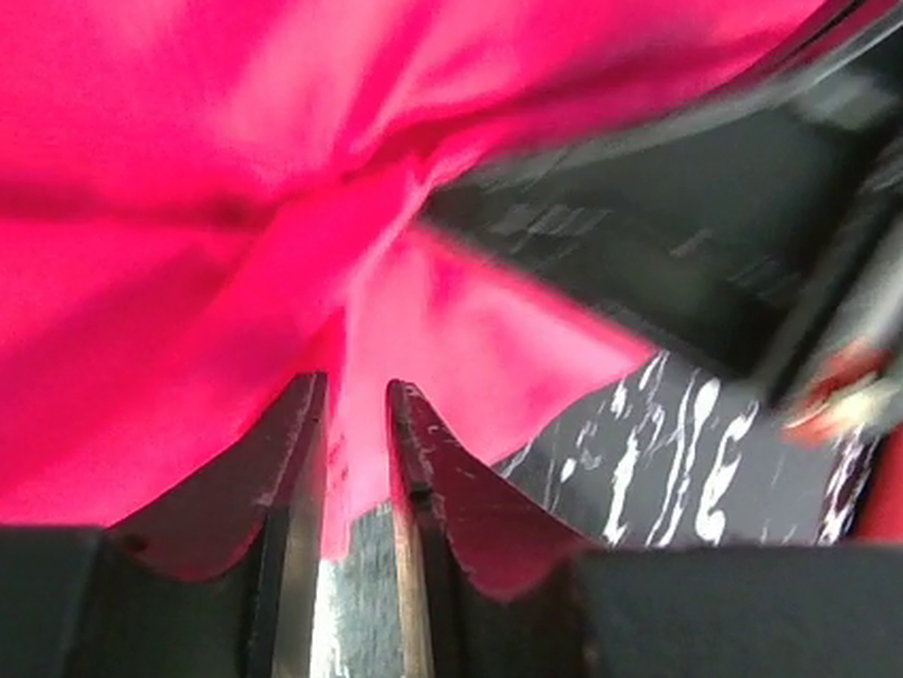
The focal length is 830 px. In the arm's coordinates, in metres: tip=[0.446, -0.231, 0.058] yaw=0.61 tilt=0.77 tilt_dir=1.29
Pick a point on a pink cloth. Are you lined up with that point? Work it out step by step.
Pink cloth: pixel (88, 73)
Going straight down, the gripper lands at: (288, 347)
Offset right in the image ≈ -0.029 m
Offset up in the image ≈ 0.054 m
Image right, in the arm's axes = (cos(yaw), sin(yaw)) = (cos(0.61), sin(0.61)) = (0.820, 0.573)
Image up, in the arm's axes = (-sin(yaw), cos(yaw)) = (-0.573, 0.820)
Move = offset right × image right + offset up × image up = -0.029 × (0.820, 0.573) + 0.054 × (-0.573, 0.820) = (-0.055, 0.028) m
Goal = tip + move = (0.446, -0.231) + (-0.055, 0.028) = (0.391, -0.203) m
Distance to move = √((-0.055)² + 0.028²) = 0.062 m
Lined up (within 0.02 m)? 0.062 ≥ 0.02, so no
